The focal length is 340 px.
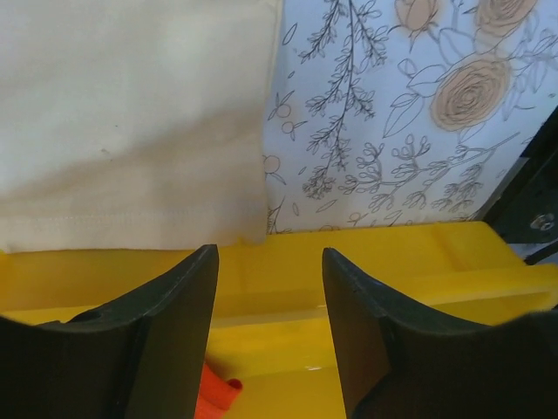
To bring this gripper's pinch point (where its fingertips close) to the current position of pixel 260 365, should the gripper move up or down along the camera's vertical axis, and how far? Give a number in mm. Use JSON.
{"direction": "down", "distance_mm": 136}

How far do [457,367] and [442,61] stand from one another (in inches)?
5.81

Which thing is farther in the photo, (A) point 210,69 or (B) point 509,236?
(B) point 509,236

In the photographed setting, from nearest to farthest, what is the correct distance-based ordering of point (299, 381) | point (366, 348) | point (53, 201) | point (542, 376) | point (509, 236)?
point (542, 376) → point (366, 348) → point (53, 201) → point (509, 236) → point (299, 381)

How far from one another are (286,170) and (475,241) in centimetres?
13.1

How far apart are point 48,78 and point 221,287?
117mm

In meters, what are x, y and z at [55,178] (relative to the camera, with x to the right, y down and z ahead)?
(-0.105, -0.017, 0.164)

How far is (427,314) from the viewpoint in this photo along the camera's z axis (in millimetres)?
76

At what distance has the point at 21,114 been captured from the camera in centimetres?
14.1

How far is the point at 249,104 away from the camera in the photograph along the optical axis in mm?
153

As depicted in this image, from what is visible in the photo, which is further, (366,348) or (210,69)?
(210,69)

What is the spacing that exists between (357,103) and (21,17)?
13.6cm

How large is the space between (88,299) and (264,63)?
0.140 m

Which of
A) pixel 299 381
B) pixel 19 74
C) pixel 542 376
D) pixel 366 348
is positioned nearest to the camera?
pixel 542 376

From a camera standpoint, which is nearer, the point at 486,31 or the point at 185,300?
the point at 185,300

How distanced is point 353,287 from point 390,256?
0.115 meters

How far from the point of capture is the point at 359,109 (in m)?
0.164

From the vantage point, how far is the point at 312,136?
0.559 ft

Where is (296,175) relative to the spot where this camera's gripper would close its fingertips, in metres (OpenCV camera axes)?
(0.014, -0.038, 0.036)

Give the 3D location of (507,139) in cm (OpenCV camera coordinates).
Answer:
(13.2, -4.1, 19.0)

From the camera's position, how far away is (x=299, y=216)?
208 mm

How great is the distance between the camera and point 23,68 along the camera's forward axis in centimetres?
12.9

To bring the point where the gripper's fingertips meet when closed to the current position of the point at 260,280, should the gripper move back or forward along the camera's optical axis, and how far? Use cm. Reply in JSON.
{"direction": "forward", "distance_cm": 2.9}

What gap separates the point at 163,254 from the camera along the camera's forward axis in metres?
0.196

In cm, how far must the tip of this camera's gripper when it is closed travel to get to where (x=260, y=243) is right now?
5.3

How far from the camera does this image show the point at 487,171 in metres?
0.205

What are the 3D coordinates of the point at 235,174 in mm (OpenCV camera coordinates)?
(-19, -20, 178)
